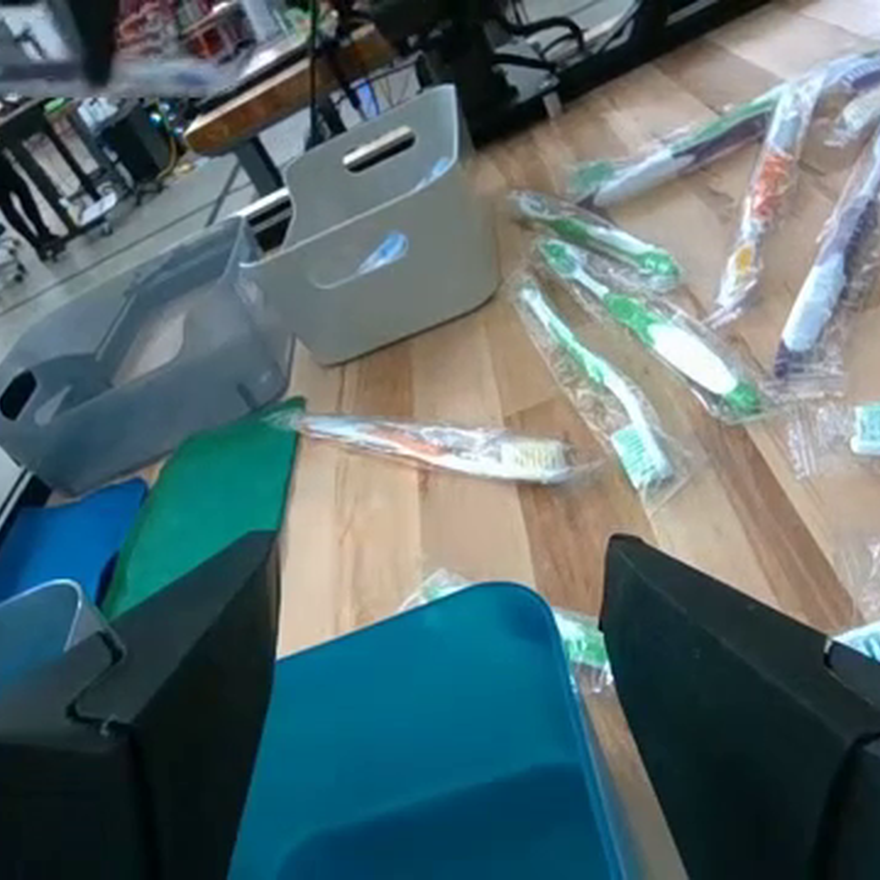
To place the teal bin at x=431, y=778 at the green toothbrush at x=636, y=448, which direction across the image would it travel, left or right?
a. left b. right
b

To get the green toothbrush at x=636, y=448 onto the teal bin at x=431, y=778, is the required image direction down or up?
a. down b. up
a

